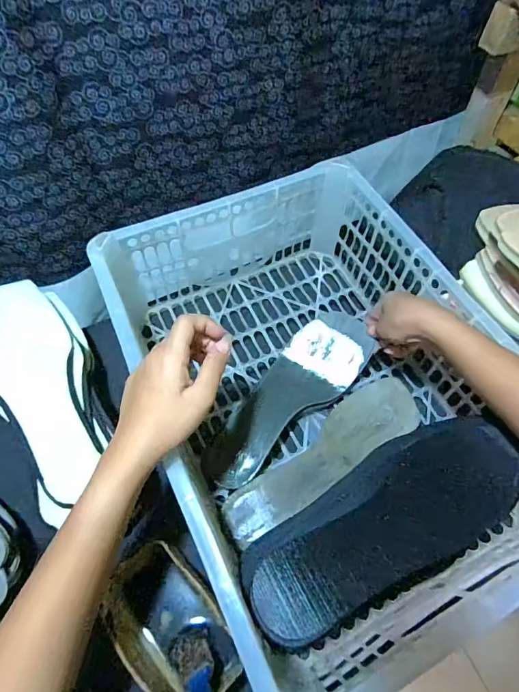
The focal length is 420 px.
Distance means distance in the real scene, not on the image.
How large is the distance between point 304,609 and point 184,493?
0.374ft

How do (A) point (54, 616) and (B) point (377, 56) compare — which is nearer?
(A) point (54, 616)

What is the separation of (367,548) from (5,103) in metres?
0.549

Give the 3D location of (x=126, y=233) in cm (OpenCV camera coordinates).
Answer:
(-13.7, -11.7, 43.5)

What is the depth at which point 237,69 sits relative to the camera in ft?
1.841

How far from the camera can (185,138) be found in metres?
0.605

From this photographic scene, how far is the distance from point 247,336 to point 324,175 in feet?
0.701

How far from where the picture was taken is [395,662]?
26.3cm

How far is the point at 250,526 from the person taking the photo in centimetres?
40.3

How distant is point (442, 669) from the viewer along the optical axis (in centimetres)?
113.2

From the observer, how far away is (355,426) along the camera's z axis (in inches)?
18.37

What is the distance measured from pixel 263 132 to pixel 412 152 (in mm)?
378

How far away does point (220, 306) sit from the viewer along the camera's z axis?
554 millimetres

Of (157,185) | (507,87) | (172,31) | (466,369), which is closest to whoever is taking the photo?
(466,369)

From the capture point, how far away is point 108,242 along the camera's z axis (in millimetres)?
426

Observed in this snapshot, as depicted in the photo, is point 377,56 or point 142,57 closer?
point 142,57

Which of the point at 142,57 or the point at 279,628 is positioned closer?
the point at 279,628

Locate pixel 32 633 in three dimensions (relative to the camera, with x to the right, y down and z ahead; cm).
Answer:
(-13.4, 17.0, 24.9)

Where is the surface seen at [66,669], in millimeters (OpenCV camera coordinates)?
(-116, 195, 253)

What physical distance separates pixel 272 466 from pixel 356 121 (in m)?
0.619

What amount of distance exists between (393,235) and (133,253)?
284 mm

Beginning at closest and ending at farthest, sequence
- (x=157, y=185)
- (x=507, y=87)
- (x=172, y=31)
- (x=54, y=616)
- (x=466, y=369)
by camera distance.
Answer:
(x=54, y=616)
(x=466, y=369)
(x=172, y=31)
(x=157, y=185)
(x=507, y=87)

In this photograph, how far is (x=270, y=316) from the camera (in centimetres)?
55.0
